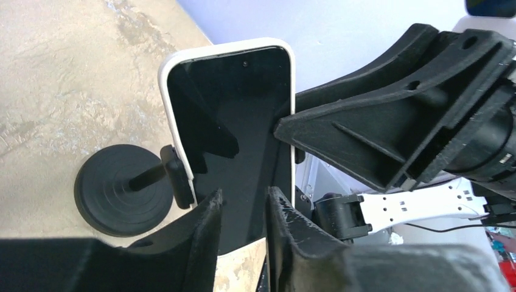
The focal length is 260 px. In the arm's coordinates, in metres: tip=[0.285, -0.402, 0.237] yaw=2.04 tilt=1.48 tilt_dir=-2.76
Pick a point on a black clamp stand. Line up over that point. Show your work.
Black clamp stand: at (124, 193)
Going straight down, the gripper lands at: (108, 258)
Gap right in the picture ≈ -0.009 m (measured in the arm's xy plane; from this camera angle, the point appears right of the landing spot)
Gap up in the picture ≈ 0.066 m
Picture right, in the arm's axes = (cos(yaw), sin(yaw)) = (cos(2.04), sin(2.04)) = (-0.452, 0.892)
Picture up, in the arm's axes = (-sin(yaw), cos(yaw)) = (-0.892, -0.452)
Move = gap right × picture right + gap up × picture up = -0.009 × (-0.452, 0.892) + 0.066 × (-0.892, -0.452) = (-0.055, -0.038) m
New position = tip + move = (0.285, -0.402) + (-0.055, -0.038) = (0.230, -0.440) m
Distance to move = √((-0.055)² + (-0.038)²) = 0.067 m
Lined up already (within 0.02 m)? 0.067 ≥ 0.02, so no
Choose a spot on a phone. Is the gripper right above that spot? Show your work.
Phone: at (226, 81)
Going straight down, the gripper lands at: (108, 258)
Gap right in the picture ≈ -0.038 m (measured in the arm's xy plane; from this camera angle, the point appears right of the landing spot)
Gap up in the picture ≈ 0.042 m
Picture right, in the arm's axes = (cos(yaw), sin(yaw)) = (cos(2.04), sin(2.04)) = (-0.452, 0.892)
Picture up, in the arm's axes = (-sin(yaw), cos(yaw)) = (-0.892, -0.452)
Move = gap right × picture right + gap up × picture up = -0.038 × (-0.452, 0.892) + 0.042 × (-0.892, -0.452) = (-0.020, -0.053) m
New position = tip + move = (0.285, -0.402) + (-0.020, -0.053) = (0.265, -0.455) m
Distance to move = √((-0.020)² + (-0.053)²) = 0.057 m
Lined up (within 0.02 m)? 0.057 ≥ 0.02, so no
